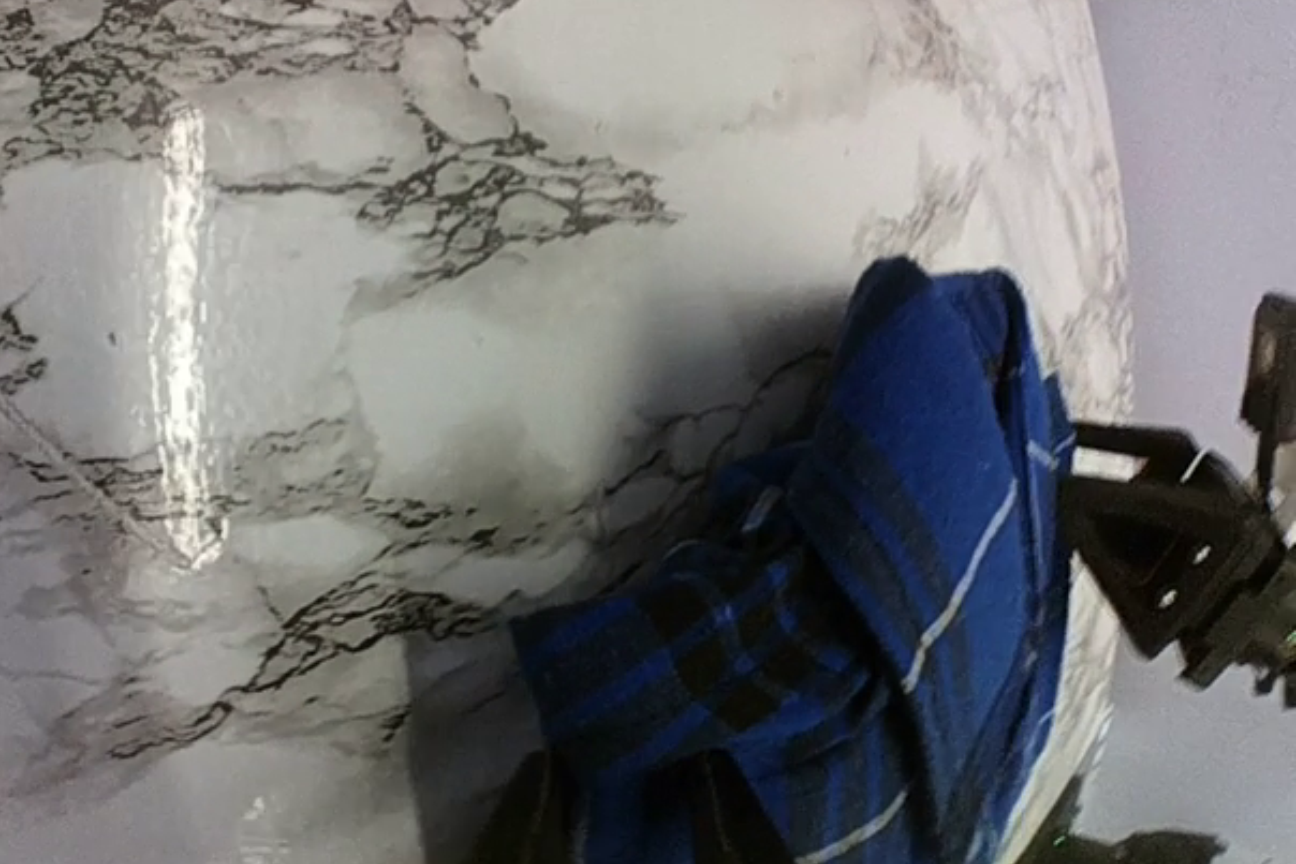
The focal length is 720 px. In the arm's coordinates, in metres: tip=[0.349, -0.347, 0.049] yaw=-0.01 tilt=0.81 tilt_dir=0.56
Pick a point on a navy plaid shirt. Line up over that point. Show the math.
Navy plaid shirt: pixel (859, 639)
Spot straight below the gripper: (623, 779)
Gap right in the picture ≈ 0.046 m
Gap up in the picture ≈ 0.011 m
Picture right, in the arm's axes = (cos(yaw), sin(yaw)) = (cos(-0.01), sin(-0.01)) = (1.000, -0.010)
Picture up, in the arm's axes = (-sin(yaw), cos(yaw)) = (0.010, 1.000)
Move = gap right × picture right + gap up × picture up = 0.046 × (1.000, -0.010) + 0.011 × (0.010, 1.000) = (0.046, 0.011) m
Target = tip + move = (0.349, -0.347) + (0.046, 0.011) = (0.395, -0.336) m
Distance to move = √(0.046² + 0.011²) = 0.047 m
Lined up to begin with (within 0.02 m)? 0.047 ≥ 0.02, so no
